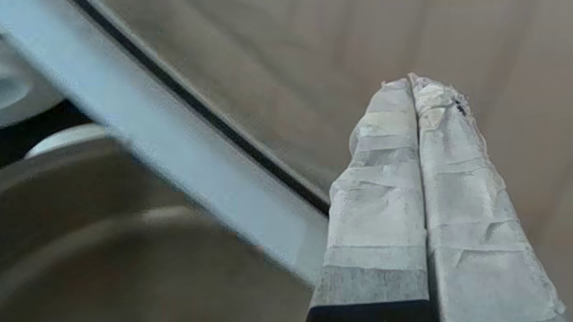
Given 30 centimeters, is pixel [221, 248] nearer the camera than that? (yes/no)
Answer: No
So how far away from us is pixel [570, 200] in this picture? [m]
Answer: Roughly 0.324 meters from the viewpoint.
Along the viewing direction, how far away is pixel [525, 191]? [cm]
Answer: Looks like 35.1 centimeters.
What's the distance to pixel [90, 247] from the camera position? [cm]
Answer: The camera is 43.4 centimeters from pixel [90, 247].
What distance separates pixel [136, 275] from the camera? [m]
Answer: Its depth is about 0.431 meters.
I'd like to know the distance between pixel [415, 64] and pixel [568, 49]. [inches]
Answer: It's about 4.9 inches.
